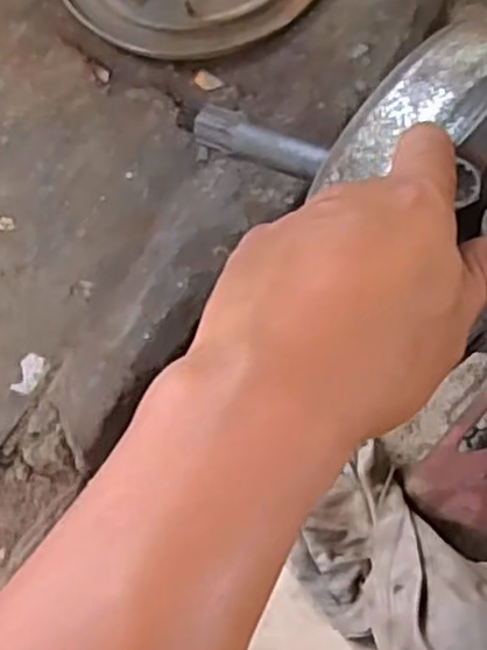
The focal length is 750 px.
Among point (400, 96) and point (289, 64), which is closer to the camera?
point (400, 96)

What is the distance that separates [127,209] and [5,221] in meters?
0.116

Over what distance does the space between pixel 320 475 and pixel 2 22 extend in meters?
0.737

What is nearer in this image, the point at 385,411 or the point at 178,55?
the point at 385,411

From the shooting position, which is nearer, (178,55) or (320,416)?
(320,416)

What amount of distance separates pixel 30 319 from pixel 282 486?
0.539 m

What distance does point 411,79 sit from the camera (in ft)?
1.081

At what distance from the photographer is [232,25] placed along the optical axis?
0.756m

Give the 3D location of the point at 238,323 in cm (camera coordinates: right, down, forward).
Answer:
(-0.1, 0.0, 20.5)

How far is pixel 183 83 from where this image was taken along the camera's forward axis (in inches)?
29.65

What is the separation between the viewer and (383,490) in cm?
59.7

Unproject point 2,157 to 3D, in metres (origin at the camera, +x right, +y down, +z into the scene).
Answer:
(-0.232, -0.161, 0.733)

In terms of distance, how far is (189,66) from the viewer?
0.760 metres

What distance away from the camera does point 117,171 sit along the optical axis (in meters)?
0.724

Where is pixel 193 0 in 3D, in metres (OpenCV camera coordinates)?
(-0.048, -0.316, 0.745)

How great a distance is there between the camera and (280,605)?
60.2 cm

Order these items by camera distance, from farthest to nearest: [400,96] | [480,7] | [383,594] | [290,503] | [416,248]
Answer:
[480,7] > [383,594] > [400,96] > [416,248] > [290,503]

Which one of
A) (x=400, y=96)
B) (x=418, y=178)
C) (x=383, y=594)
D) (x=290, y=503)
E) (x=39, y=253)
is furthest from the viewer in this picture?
(x=39, y=253)

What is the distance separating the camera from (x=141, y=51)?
765mm

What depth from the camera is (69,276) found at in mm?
690

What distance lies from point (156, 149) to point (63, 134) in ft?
0.308

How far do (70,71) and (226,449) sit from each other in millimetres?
669

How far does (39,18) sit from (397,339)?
0.703 metres
